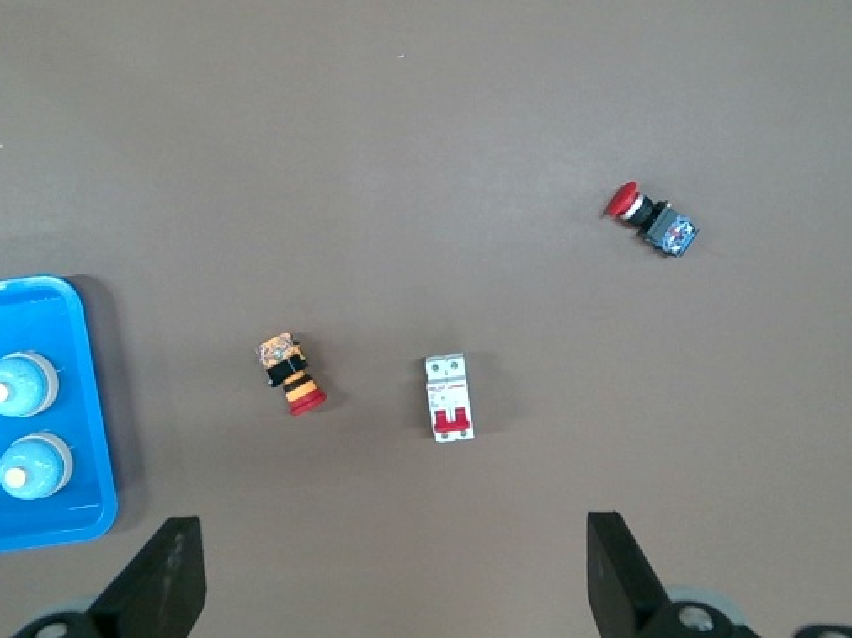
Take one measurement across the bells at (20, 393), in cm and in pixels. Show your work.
Actual size ≈ 6.3 cm
Edge pixels: (20, 352), (20, 418)
Apparent size = 418 − 352 = 66 px
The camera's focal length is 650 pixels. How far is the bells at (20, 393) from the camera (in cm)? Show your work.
Distance from the camera = focal length × actual size / apparent size = 650 × 6.3 / 66 = 62.0 cm
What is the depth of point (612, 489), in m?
0.648
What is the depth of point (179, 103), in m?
0.632
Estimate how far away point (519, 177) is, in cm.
62.9
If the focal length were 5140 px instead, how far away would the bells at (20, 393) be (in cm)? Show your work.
Distance from the camera = focal length × actual size / apparent size = 5140 × 6.3 / 66 = 490.6 cm
